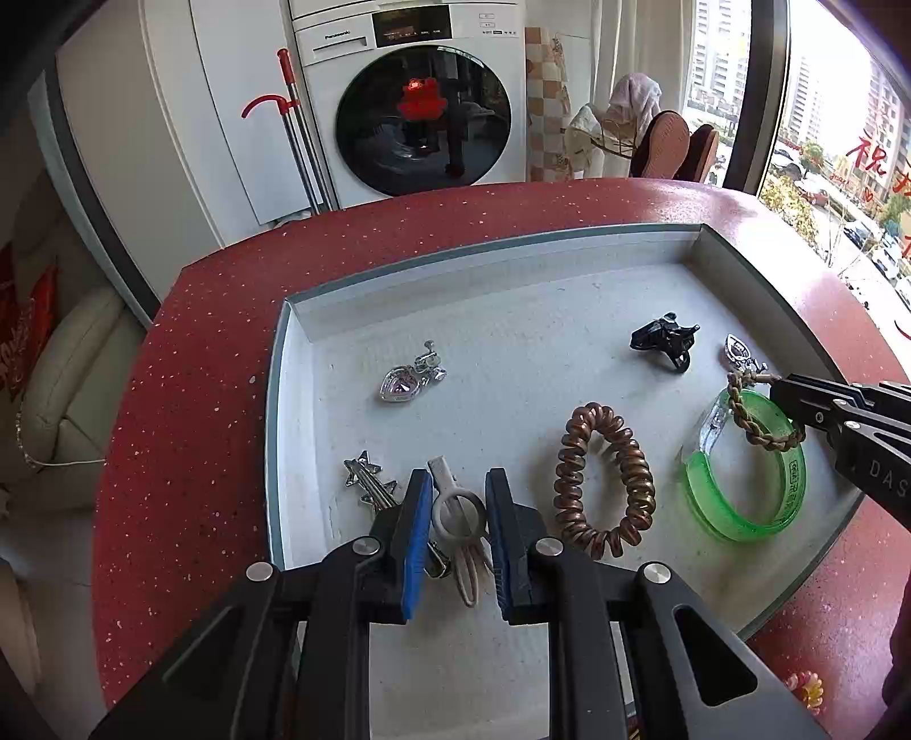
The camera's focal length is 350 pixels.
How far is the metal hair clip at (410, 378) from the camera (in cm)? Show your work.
True span ≈ 3.3 cm
Endpoints: (384, 401), (438, 356)
Span in pixels = √((438 − 384)² + (401 − 356)²) = 70 px
Depth = focal length × true span / span in pixels = 350 × 3.3 / 70 = 16.5 cm
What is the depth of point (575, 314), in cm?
18.6
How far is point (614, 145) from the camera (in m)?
0.65
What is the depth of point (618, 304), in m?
0.19
